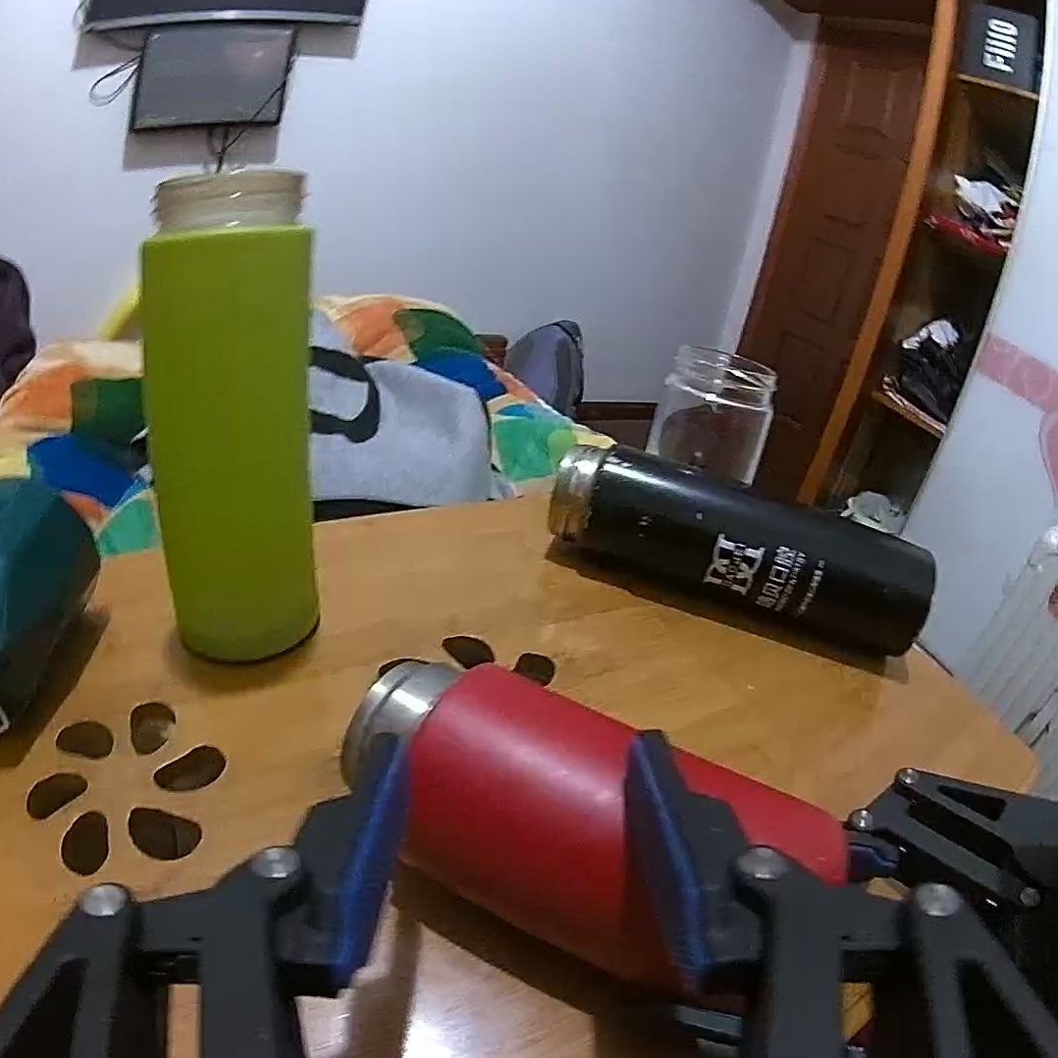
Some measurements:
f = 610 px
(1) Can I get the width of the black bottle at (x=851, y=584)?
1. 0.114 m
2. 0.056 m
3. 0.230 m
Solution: 2
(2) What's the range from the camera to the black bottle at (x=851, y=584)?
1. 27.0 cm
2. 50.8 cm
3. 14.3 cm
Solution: 1
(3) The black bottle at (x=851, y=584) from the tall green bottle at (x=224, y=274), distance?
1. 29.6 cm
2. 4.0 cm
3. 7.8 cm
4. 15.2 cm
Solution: 1
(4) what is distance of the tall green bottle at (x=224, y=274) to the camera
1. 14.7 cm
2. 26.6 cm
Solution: 1
